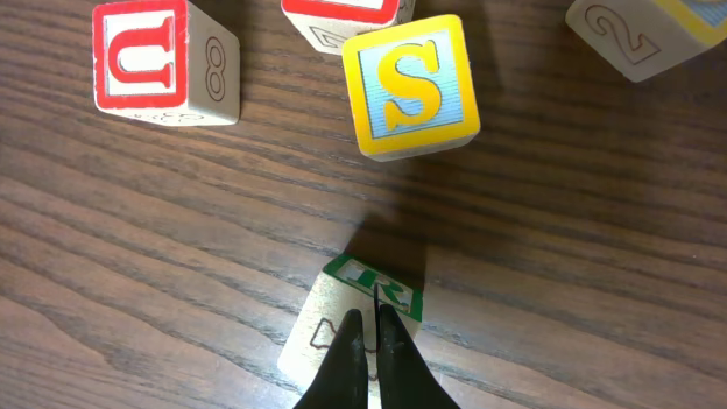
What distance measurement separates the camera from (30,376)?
15.2 cm

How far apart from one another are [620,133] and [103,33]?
153mm

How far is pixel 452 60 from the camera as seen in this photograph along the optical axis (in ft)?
0.296

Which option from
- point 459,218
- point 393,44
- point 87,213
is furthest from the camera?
point 87,213

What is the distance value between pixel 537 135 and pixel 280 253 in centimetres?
9.2

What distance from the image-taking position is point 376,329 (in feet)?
0.309

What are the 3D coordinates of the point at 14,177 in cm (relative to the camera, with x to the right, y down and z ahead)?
(-14.0, -1.1, 14.9)

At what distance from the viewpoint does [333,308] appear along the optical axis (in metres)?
0.099

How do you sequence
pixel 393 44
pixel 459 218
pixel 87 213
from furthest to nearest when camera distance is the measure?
pixel 87 213
pixel 459 218
pixel 393 44

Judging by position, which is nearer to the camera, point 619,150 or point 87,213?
point 619,150

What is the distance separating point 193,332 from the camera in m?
0.139

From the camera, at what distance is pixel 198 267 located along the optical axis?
0.451 feet

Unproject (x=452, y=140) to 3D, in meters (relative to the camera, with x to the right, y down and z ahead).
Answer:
(0.022, -0.016, 0.092)

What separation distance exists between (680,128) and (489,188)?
0.184 feet

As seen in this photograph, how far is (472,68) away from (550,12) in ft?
0.091

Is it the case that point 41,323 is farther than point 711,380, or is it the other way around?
point 41,323

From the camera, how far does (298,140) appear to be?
0.422ft

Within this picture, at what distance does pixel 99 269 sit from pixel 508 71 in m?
0.164

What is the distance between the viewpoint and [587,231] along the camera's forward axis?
4.52 inches

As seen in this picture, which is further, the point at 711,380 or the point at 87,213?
the point at 87,213

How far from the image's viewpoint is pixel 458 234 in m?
0.121

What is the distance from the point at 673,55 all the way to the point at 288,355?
0.400ft

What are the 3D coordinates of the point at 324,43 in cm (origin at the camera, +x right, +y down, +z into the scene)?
(-1.2, -4.9, 11.4)
